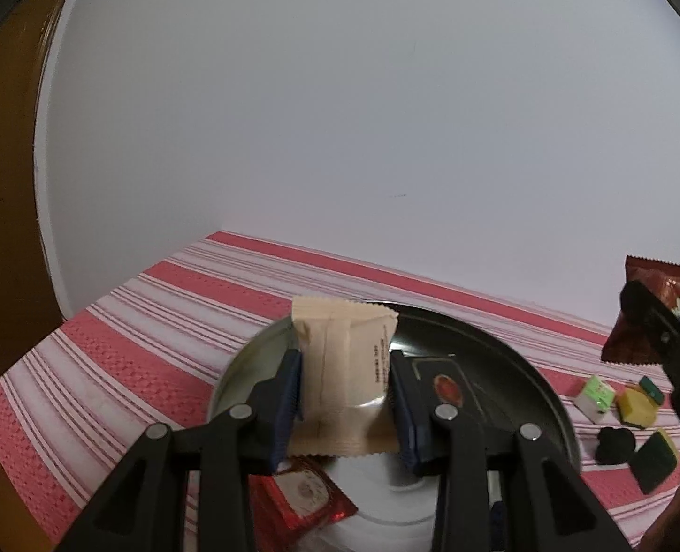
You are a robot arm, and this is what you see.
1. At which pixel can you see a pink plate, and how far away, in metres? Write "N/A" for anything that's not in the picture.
N/A
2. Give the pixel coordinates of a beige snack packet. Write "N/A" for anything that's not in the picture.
<342, 373>
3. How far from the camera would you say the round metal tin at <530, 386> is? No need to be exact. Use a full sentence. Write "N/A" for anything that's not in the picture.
Relative to the camera, the round metal tin at <530, 386> sits at a depth of 0.21 metres.
